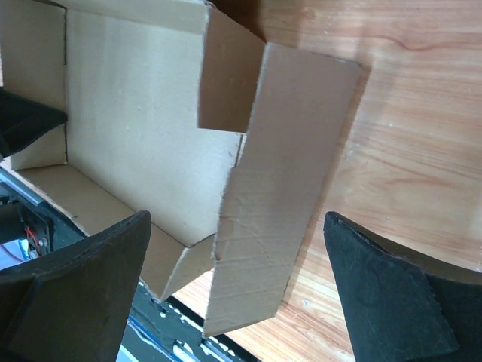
Prompt: remaining end effector advance to the brown cardboard paper box near (x=163, y=83)? A rough figure will do.
Response: around 6 in

Prompt: how much left or right till im lined up with the brown cardboard paper box near (x=163, y=83)
A rough figure will do.
Response: 2 in left

